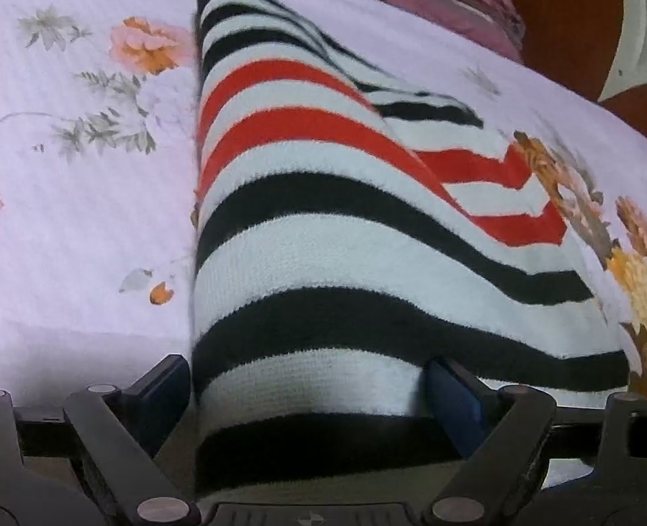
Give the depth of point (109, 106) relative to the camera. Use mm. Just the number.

208

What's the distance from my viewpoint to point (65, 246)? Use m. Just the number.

0.162

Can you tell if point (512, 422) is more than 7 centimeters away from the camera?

Yes.

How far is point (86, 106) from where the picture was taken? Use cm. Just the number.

20.1

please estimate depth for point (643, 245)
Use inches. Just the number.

16.0

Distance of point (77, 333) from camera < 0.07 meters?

No.

